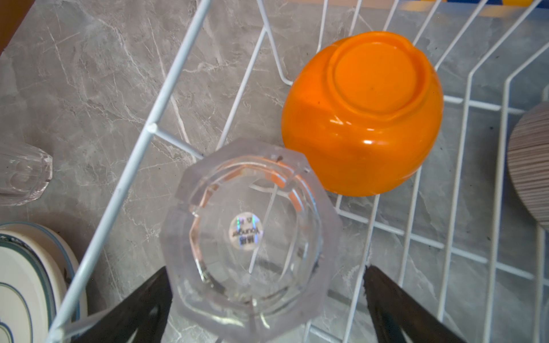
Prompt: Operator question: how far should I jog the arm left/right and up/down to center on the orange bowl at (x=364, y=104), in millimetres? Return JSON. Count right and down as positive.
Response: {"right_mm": 57, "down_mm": -68}

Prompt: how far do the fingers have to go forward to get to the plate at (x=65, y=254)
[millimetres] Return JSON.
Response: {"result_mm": 65}

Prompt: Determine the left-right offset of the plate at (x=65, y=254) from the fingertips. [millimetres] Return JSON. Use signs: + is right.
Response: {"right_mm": -186}

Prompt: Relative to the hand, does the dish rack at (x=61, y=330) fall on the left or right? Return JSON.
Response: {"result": "left"}

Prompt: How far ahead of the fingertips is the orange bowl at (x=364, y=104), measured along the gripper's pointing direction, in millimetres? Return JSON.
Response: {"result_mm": 51}

